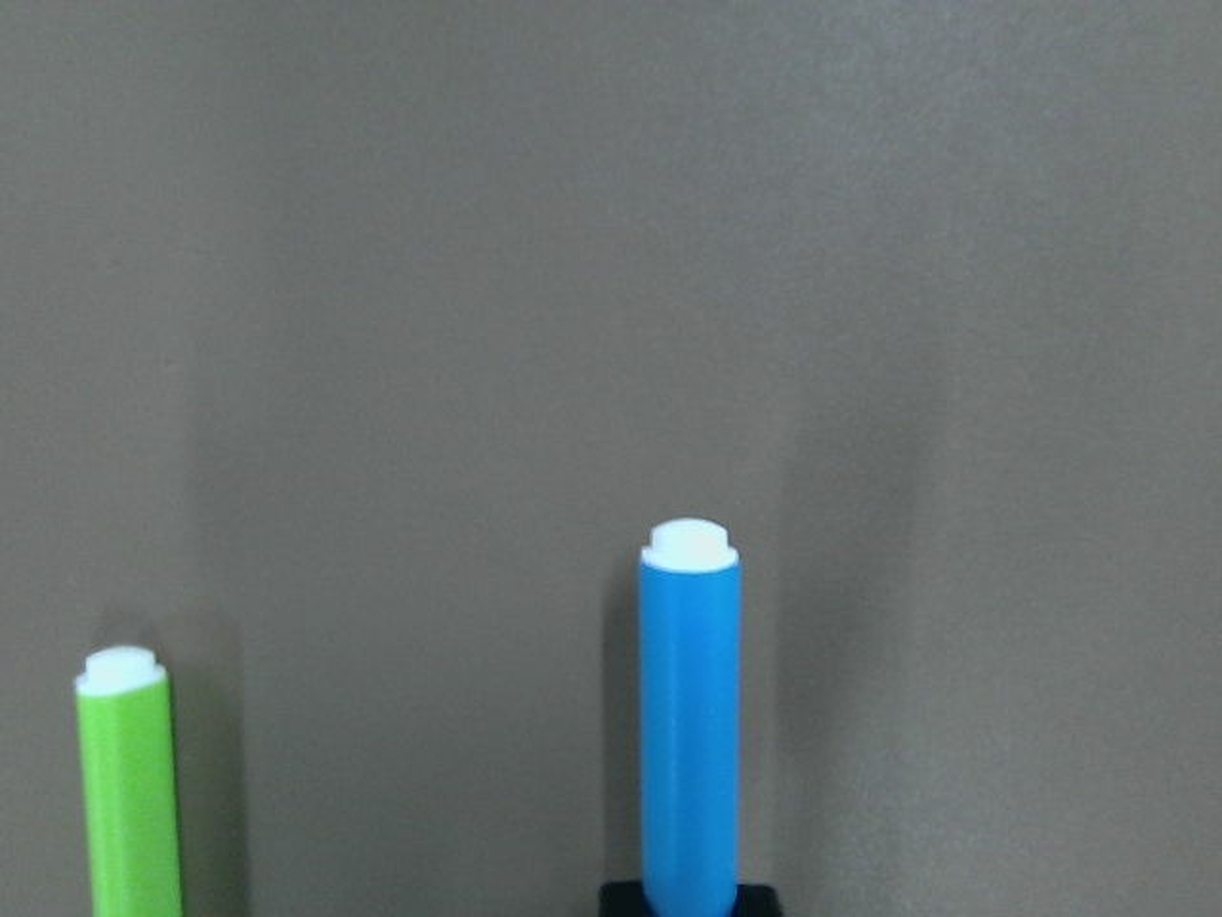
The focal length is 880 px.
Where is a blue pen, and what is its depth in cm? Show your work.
Location: (690, 562)
Endpoints: (642, 718), (737, 718)
Size in the image = 737 - 642 = 95 px
Actual size ≈ 1.5 cm
Depth = focal length × actual size / size in the image = 880 × 1.5 / 95 = 13.9 cm
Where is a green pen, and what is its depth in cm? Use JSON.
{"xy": [121, 686], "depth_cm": 16.3}
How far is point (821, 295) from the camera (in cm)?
16.1
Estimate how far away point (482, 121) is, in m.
0.163
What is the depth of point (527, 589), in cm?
16.8
